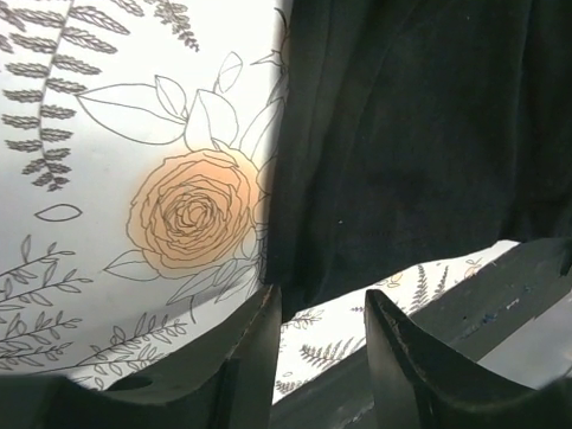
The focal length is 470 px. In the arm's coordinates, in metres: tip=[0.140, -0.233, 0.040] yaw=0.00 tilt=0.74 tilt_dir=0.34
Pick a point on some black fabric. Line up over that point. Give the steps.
Black fabric: at (457, 78)
Where the gripper would land: (289, 271)
Error right in the image ≈ 0.071 m
Error up in the image ≈ 0.053 m
Image right, in the arm's axes = (cos(yaw), sin(yaw)) = (cos(0.00), sin(0.00)) = (1.000, 0.000)
Image up, in the arm's axes = (-sin(yaw), cos(yaw)) = (0.000, 1.000)
Move = error right × image right + error up × image up = 0.071 × (1.000, 0.000) + 0.053 × (0.000, 1.000) = (0.071, 0.053) m
Target = tip + move = (0.140, -0.233) + (0.071, 0.053) = (0.211, -0.180) m
Length of the move = √(0.071² + 0.053²) = 0.089 m
Lined up before moving (within 0.02 m)? 0.089 ≥ 0.02, so no
